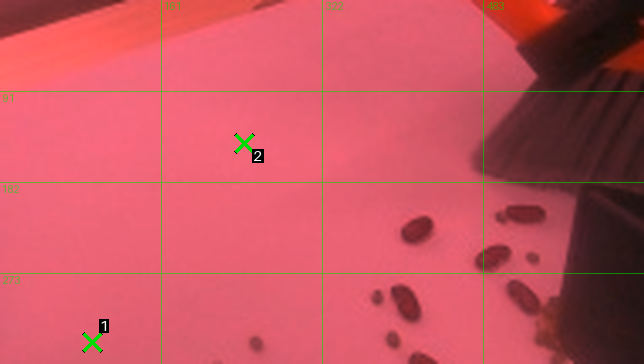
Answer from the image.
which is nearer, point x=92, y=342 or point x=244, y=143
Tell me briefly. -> Depth-wise, of point x=92, y=342 and point x=244, y=143, the nearer is point x=92, y=342.
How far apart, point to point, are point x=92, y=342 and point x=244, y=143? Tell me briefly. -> In the real scene, point x=92, y=342 and point x=244, y=143 are separated by 13.2 cm, point to point.
